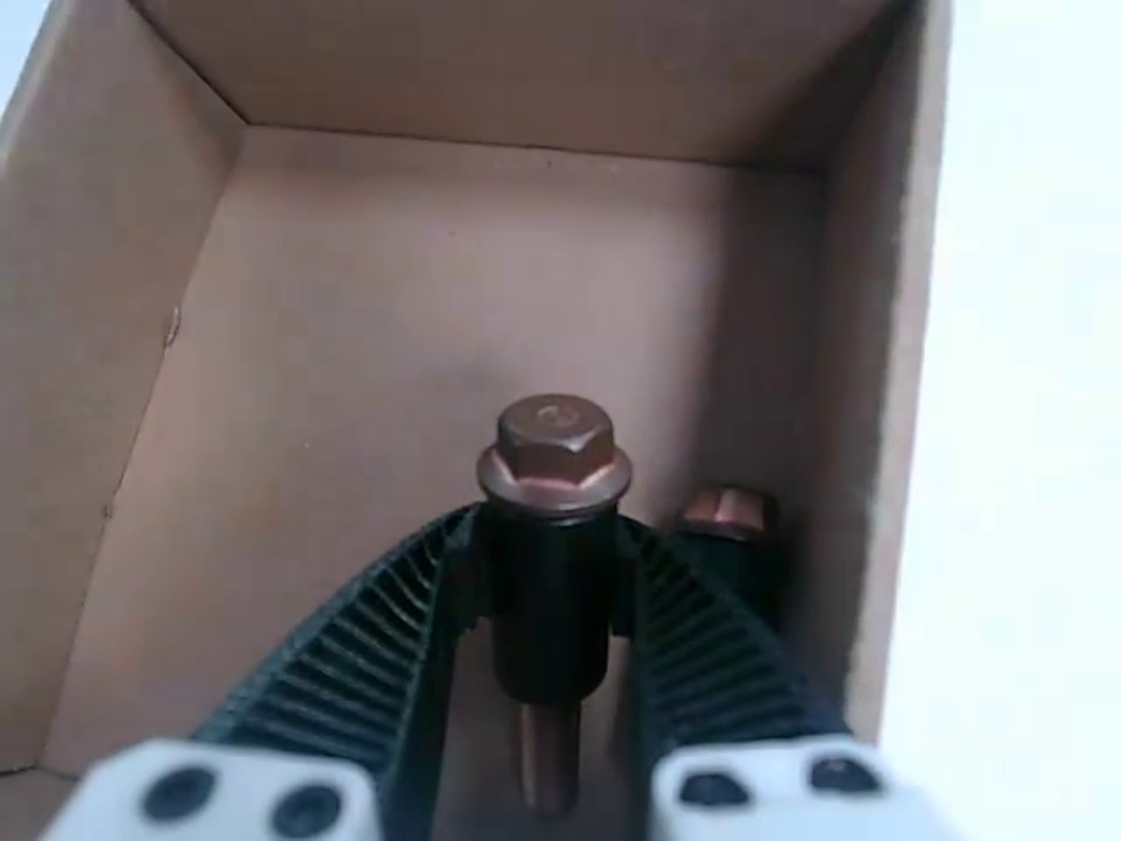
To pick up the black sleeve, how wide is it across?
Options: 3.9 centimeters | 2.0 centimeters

2.0 centimeters

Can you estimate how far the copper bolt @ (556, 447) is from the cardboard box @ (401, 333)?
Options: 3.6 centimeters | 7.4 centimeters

7.4 centimeters

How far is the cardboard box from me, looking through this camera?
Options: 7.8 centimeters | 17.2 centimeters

17.2 centimeters

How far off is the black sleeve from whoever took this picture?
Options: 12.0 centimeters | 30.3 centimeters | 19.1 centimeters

12.0 centimeters

